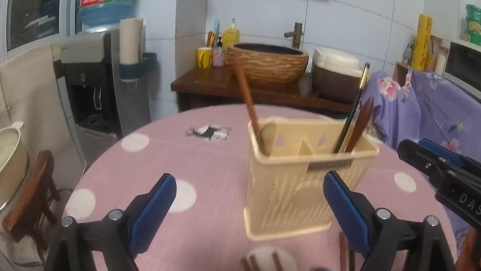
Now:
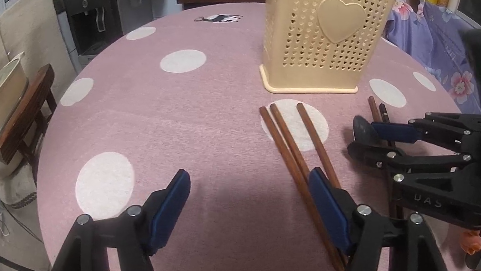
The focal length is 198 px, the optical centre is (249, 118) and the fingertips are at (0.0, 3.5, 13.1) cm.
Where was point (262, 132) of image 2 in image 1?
out of view
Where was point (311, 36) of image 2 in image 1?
[285, 209]
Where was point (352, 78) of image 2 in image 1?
[325, 219]
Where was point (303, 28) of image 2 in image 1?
[278, 207]
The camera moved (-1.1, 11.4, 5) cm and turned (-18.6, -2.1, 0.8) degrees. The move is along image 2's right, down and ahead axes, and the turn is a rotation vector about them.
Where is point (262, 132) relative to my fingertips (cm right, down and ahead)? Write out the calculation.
Match in image 1: out of view, so can't triangulate
Depth by eye ≈ 18.8 cm
Right of the camera = (x − centre x) × depth ÷ focal length = (262 − 249) × 18.8 ÷ 198 = 1.2 cm
Down from the camera = (y − centre y) × depth ÷ focal length = (132 − 118) × 18.8 ÷ 198 = 1.3 cm
From the fingertips = (right, down, depth) − fingertips = (1.2, 1.3, 18.8) − (0.0, 3.5, 13.1) = (1.2, -2.2, 5.7) cm
Is that point where the fingertips would close? no
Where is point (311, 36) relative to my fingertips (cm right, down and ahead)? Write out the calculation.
Match in image 1: (285, 209)
Lens distortion: too large to triangulate
Depth by eye ≈ 18.0 cm
Right of the camera ≈ 6.2 cm
Down from the camera ≈ -8.3 cm
From the fingertips = (right, down, depth) − fingertips = (6.2, -8.3, 18.0) − (0.0, 3.5, 13.1) = (6.2, -11.8, 4.9) cm
Is that point where the fingertips would close? no
